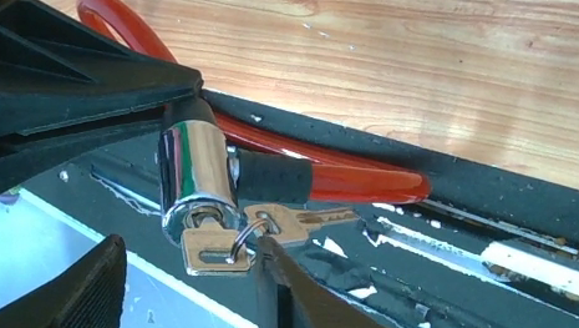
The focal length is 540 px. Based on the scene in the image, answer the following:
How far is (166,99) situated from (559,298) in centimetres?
19.1

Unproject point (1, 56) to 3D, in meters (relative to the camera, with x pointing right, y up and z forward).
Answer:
(-0.107, 0.040, 0.187)

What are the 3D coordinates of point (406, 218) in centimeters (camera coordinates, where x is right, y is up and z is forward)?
(5.7, -2.8, 27.8)

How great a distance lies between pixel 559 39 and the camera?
0.22 metres

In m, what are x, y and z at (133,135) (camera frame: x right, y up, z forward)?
(-0.060, 0.011, 0.200)

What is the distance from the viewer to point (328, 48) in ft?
0.91

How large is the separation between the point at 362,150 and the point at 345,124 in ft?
0.06

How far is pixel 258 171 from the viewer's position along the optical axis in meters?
0.18

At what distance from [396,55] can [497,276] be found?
0.367ft

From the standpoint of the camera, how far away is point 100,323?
0.10 m

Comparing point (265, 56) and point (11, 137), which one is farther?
point (265, 56)

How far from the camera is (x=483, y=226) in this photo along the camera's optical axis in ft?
0.88

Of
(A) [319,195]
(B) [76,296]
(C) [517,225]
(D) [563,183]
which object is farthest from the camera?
(C) [517,225]

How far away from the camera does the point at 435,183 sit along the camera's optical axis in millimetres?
279

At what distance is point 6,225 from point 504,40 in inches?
20.08

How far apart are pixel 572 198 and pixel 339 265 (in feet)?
0.39

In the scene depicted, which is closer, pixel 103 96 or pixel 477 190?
pixel 103 96

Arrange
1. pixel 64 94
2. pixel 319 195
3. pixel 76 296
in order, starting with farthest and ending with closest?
pixel 319 195
pixel 64 94
pixel 76 296

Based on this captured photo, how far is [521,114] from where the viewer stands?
235mm

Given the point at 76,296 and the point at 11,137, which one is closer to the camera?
the point at 76,296

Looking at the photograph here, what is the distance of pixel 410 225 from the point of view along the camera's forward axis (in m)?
0.28

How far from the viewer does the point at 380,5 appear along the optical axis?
0.837 ft

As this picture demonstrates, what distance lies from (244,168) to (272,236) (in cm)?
3.0
